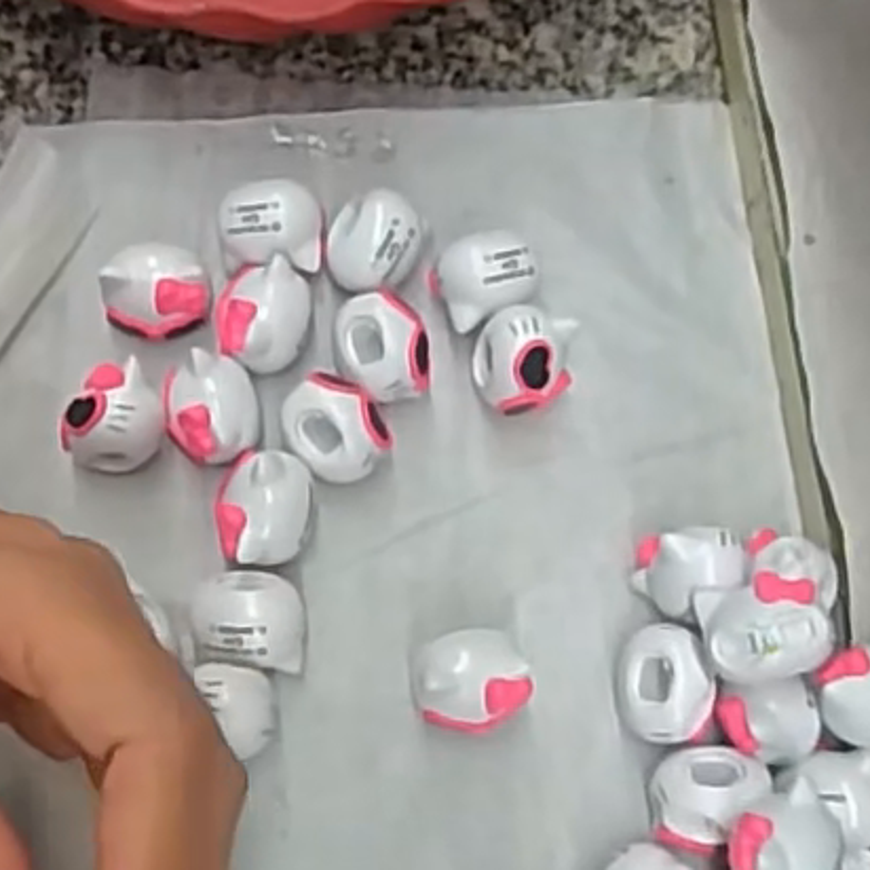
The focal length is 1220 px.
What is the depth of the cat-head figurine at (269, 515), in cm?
27.6
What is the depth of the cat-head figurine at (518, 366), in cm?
28.5
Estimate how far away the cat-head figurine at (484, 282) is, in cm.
28.9
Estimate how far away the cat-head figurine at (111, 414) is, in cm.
27.9
